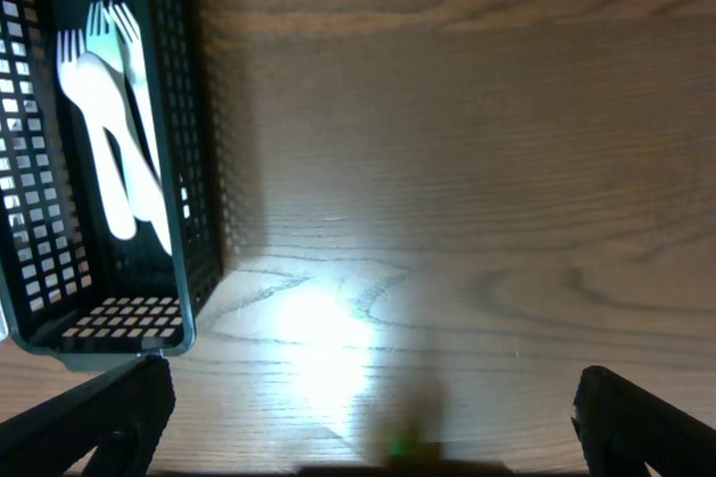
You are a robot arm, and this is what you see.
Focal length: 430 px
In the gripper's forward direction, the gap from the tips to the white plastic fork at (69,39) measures 10.5 inches.
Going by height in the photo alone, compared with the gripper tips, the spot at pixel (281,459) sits lower.
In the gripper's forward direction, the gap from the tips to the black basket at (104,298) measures 9.0 inches.
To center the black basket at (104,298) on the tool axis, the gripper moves 8.8 inches to the left and 4.9 inches down.
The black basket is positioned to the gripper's left.
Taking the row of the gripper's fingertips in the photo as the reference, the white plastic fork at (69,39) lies above it.
